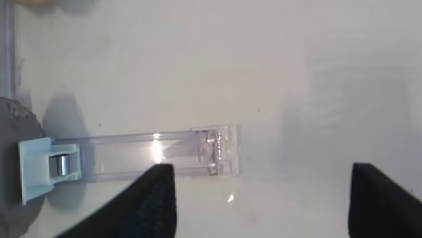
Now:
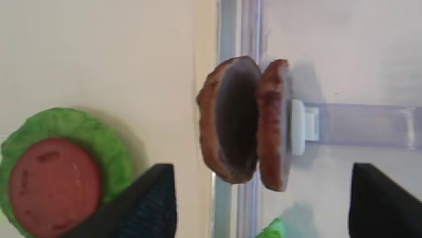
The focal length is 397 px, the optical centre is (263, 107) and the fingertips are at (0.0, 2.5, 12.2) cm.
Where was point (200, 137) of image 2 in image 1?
out of view
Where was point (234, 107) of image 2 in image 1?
out of view
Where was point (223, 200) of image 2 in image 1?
out of view
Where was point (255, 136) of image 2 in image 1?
out of view
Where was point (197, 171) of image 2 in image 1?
out of view
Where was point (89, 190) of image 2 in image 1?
out of view
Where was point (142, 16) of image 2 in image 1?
out of view
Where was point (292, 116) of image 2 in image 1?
[19, 159]
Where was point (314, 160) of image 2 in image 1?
[80, 201]
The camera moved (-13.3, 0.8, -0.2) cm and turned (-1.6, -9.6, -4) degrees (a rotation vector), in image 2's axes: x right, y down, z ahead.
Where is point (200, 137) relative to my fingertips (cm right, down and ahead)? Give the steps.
Match in image 1: out of view, so can't triangulate
Estimated depth ≈ 24.6 cm
Right of the camera = (x - centre x) × depth / focal length = (200 - 263) × 24.6 / 397 = -3.9 cm
Down from the camera = (y - centre y) × depth / focal length = (137 - 107) × 24.6 / 397 = 1.9 cm
Offset = (right, down, depth) - fingertips = (-3.9, 1.9, 24.6) - (0.0, 2.5, 12.2) = (-3.9, -0.6, 12.4) cm
Is that point where the fingertips would close? no
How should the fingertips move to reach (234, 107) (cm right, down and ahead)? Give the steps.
Match in image 1: out of view, so can't triangulate
Estimated depth ≈ 26.3 cm
Right of the camera = (x - centre x) × depth / focal length = (234 - 263) × 26.3 / 397 = -1.9 cm
Down from the camera = (y - centre y) × depth / focal length = (107 - 107) × 26.3 / 397 = 0.0 cm
Offset = (right, down, depth) - fingertips = (-1.9, 0.0, 26.3) - (0.0, 2.5, 12.2) = (-1.9, -2.5, 14.1) cm
Is that point where the fingertips would close? no
